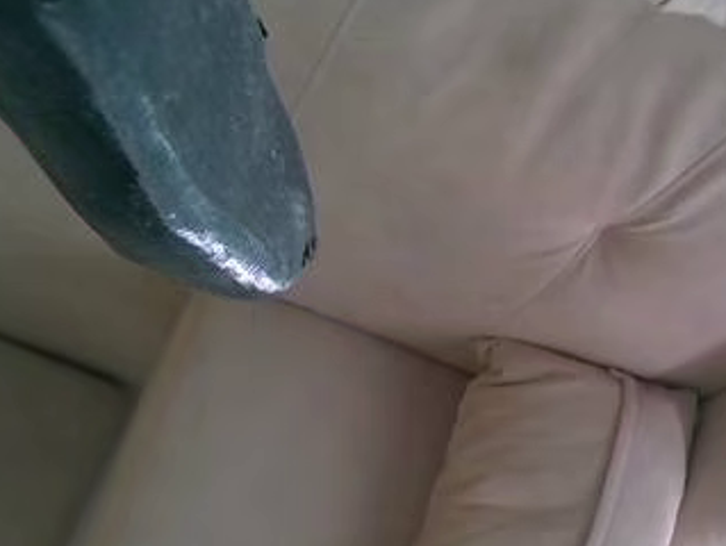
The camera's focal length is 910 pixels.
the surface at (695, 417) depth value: 98.3 cm
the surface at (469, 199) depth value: 80.1 cm
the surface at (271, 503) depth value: 96.2 cm
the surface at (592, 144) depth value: 70.8 cm
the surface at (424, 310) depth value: 95.8 cm
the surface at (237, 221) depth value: 8.4 cm
